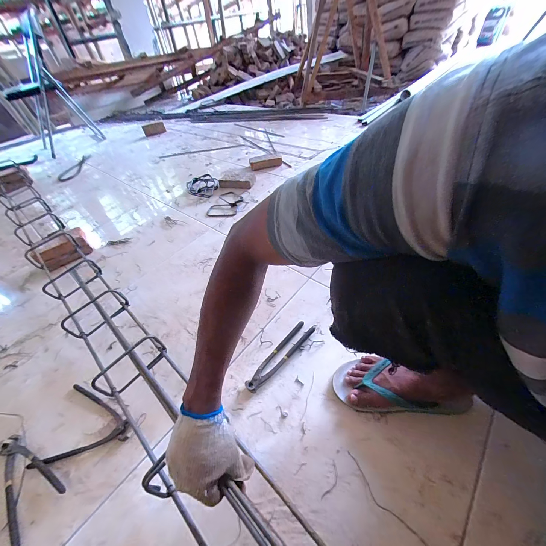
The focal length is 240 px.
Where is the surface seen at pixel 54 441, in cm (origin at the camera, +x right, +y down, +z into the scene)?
(-47.6, 36.6, 52.4)

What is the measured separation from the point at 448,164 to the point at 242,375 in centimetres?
58.4

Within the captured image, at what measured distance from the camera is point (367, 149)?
0.159m

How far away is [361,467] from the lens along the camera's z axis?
1.471ft

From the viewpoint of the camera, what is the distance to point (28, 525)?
0.440 meters

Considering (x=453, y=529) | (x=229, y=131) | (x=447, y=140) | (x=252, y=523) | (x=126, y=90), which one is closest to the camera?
(x=447, y=140)

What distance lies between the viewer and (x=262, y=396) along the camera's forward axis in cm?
55.3

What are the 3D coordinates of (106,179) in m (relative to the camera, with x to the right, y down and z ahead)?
(-0.925, -0.522, 1.338)

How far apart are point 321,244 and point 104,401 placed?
0.663m

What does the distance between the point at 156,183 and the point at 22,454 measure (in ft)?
3.758

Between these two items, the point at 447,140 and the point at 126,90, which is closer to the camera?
the point at 447,140

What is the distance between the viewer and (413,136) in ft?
0.434

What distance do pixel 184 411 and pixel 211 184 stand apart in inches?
42.74

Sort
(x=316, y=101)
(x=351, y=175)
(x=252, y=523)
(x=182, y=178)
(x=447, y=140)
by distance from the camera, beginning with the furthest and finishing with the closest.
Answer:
(x=316, y=101) > (x=182, y=178) > (x=252, y=523) > (x=351, y=175) > (x=447, y=140)

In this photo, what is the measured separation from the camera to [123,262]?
89.7 centimetres

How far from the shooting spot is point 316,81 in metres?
2.238

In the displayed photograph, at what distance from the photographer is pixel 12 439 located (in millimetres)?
530

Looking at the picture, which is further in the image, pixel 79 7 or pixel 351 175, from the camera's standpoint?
pixel 79 7

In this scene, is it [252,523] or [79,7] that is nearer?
[252,523]

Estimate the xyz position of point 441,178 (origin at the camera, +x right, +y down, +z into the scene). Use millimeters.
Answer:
(86, -48, 122)

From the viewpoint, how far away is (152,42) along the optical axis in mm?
1910

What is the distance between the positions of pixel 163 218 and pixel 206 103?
144.6 cm

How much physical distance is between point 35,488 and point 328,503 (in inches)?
22.28
